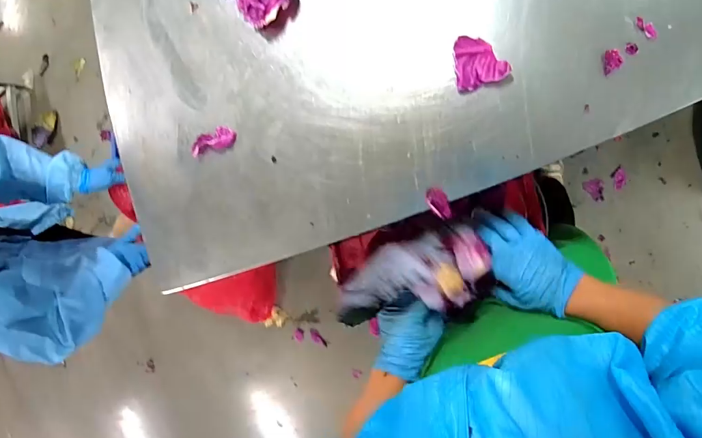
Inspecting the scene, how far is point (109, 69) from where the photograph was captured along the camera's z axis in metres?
0.54

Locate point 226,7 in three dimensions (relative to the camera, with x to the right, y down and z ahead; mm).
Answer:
(-159, -275, 481)

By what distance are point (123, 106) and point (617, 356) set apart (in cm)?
66.0

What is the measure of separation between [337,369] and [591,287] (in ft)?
3.58

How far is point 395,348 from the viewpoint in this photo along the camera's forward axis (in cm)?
49.9

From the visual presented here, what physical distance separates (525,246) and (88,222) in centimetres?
172.3

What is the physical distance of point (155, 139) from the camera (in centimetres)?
52.5

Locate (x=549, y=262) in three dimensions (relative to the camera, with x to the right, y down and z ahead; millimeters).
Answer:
(237, 55, 459)

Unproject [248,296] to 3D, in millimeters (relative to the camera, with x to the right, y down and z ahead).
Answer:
(-304, 236, 1221)

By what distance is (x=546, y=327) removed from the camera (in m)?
0.45

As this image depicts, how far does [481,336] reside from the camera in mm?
494

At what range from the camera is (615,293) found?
39.7 cm

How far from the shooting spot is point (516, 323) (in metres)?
0.48

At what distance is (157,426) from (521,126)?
1.94 metres

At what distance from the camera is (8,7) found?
1.65 meters

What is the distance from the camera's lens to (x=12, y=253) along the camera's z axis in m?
0.73

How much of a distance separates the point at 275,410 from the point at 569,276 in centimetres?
132.8
